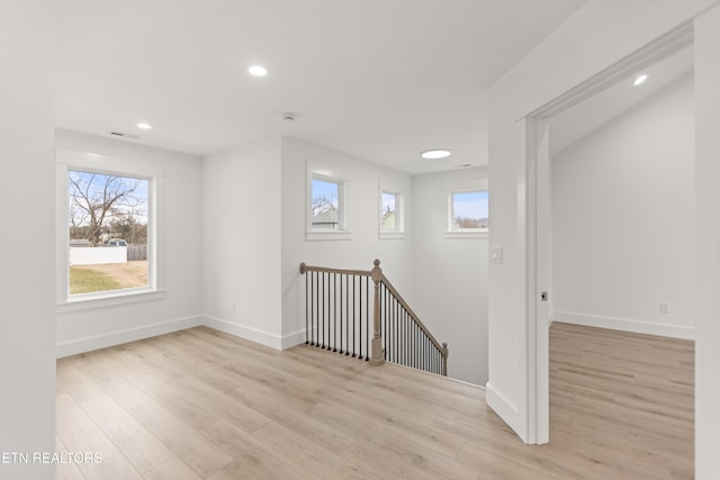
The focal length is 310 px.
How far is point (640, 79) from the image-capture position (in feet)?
10.4

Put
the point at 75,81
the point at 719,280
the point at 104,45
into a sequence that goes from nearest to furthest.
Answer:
1. the point at 719,280
2. the point at 104,45
3. the point at 75,81

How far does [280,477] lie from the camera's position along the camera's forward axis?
1728mm

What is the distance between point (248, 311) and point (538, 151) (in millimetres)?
3592

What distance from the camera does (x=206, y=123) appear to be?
3252mm

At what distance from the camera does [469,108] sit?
2.94m

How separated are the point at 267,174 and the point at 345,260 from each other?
64.0 inches

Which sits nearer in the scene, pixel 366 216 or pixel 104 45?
pixel 104 45

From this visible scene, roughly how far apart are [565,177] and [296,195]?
3.95 metres

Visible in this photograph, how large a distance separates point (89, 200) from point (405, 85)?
386 cm

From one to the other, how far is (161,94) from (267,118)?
899 mm

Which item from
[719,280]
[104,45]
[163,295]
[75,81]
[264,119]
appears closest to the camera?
[719,280]

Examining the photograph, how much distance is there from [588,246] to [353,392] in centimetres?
401

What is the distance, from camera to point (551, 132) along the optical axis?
12.6ft

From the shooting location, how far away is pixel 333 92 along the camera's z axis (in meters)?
2.60

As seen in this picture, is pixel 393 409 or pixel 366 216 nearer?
pixel 393 409

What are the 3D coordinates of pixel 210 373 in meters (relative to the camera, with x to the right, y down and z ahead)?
(-1.43, 1.29, 3.02)

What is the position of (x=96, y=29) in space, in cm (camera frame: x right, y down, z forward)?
(-150, -120, 179)

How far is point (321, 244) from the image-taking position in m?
4.21

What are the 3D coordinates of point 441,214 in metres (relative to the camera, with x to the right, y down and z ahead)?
(1.53, -0.48, 5.89)

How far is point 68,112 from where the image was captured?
2.96m

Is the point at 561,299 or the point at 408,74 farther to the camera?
the point at 561,299

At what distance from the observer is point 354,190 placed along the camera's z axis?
478 centimetres
